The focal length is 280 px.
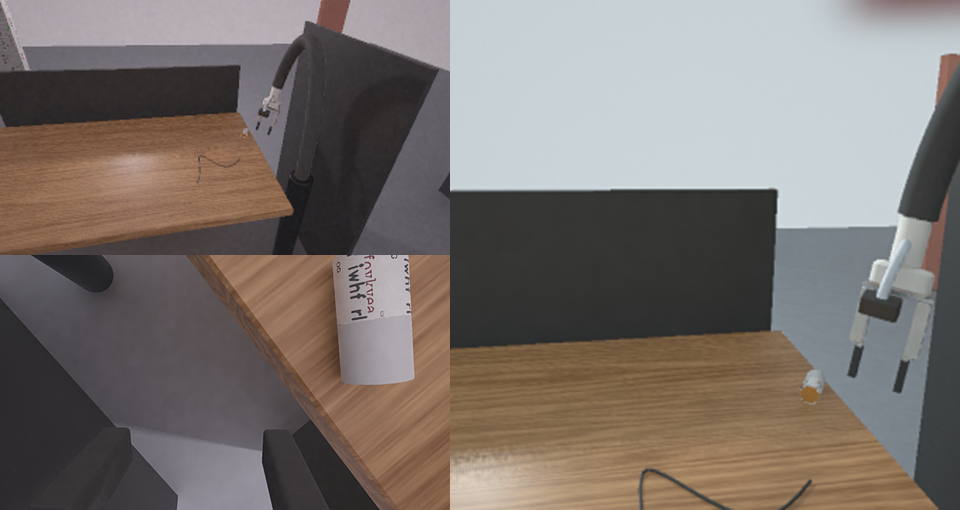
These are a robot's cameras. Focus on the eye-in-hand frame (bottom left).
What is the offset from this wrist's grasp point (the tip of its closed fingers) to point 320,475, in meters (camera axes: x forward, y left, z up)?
(0.467, -0.204, -0.165)

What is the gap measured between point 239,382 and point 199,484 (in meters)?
0.303

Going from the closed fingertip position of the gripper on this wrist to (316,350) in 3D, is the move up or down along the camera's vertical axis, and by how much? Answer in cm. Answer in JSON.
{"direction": "up", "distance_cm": 3.9}

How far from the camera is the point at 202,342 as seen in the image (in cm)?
75.0

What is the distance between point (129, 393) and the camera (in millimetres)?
740

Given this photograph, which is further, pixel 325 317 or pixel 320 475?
pixel 320 475

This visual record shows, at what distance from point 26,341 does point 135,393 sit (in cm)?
26.6

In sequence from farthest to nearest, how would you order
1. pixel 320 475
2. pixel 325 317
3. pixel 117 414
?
1. pixel 117 414
2. pixel 320 475
3. pixel 325 317

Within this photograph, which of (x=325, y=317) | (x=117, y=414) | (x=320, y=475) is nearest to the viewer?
(x=325, y=317)

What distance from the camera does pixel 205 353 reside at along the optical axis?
754 millimetres

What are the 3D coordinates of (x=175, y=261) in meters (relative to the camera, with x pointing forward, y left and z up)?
(0.724, 0.125, 0.310)

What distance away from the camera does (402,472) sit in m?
0.135

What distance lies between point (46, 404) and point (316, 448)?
578mm

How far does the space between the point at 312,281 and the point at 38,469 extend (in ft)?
1.457

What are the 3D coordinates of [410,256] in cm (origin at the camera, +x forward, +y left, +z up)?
(12.6, -8.2, 5.6)

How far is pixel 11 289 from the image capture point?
68.4cm

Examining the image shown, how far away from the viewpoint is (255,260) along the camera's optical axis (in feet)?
0.387

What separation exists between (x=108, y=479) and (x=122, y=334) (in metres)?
0.693

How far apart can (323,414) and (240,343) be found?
2.115 ft

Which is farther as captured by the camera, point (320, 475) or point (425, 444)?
point (320, 475)

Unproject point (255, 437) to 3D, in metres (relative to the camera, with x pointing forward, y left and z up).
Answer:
(0.792, -0.085, -0.152)

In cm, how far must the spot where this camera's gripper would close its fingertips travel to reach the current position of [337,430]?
6.6

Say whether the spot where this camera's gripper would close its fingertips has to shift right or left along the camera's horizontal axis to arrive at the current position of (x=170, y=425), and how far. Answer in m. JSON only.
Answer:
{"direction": "left", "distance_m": 0.137}

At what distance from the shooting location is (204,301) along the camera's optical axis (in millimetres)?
741

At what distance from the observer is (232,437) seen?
0.784m

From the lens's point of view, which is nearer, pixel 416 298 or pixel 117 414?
pixel 416 298

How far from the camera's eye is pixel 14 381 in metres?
0.496
